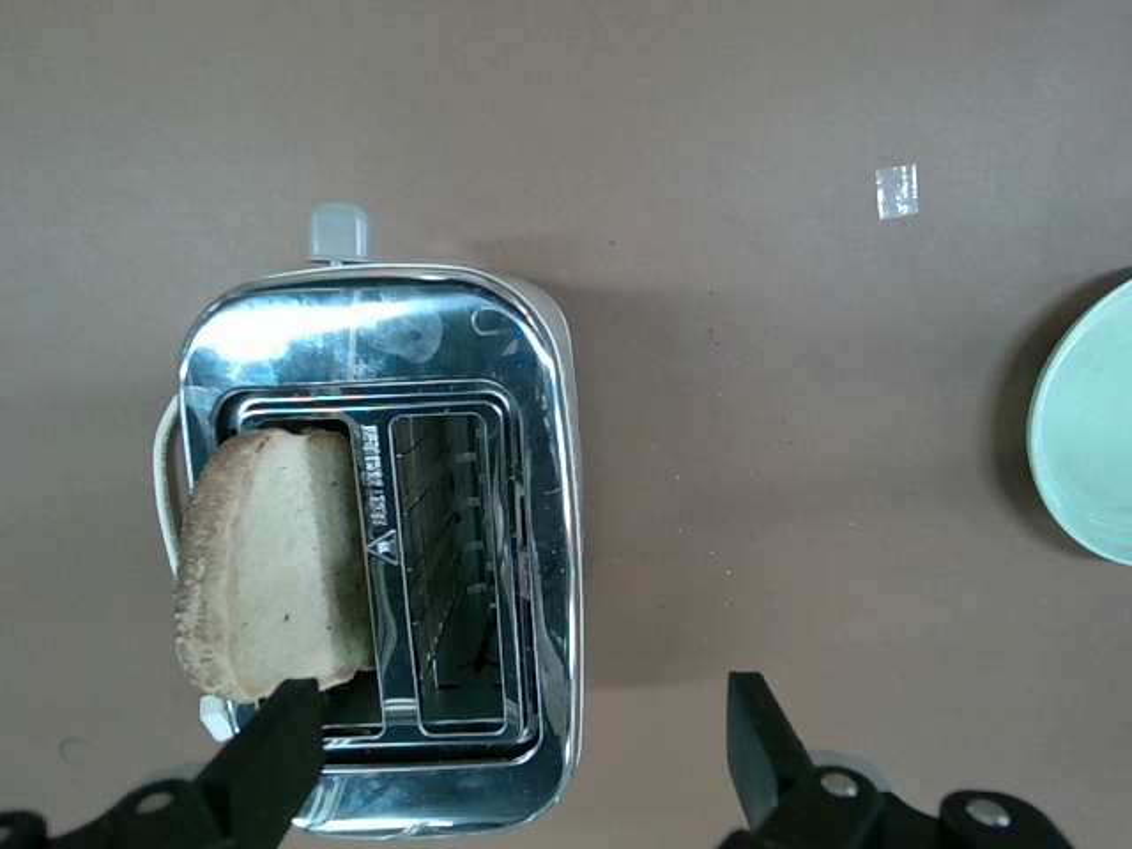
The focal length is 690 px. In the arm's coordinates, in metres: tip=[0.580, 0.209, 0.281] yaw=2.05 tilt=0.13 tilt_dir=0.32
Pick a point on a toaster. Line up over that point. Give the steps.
Toaster: pixel (540, 531)
Where the gripper would land: (550, 532)
Gap right in the image ≈ -0.004 m
Gap up in the image ≈ 0.000 m
Image right, in the arm's axes = (cos(yaw), sin(yaw)) = (cos(2.05), sin(2.05)) = (-0.461, 0.887)
Image up, in the arm's axes = (-sin(yaw), cos(yaw)) = (-0.887, -0.461)
Move = gap right * image right + gap up * image up = -0.004 * (-0.461, 0.887) + 0.000 * (-0.887, -0.461) = (0.002, -0.004) m
Target = tip + move = (0.580, 0.209) + (0.002, -0.004) = (0.582, 0.205) m
Distance to move = sqrt(0.002^2 + (-0.004)^2) = 0.004 m
Lined up before moving (within 0.02 m)? 0.004 < 0.02, so yes
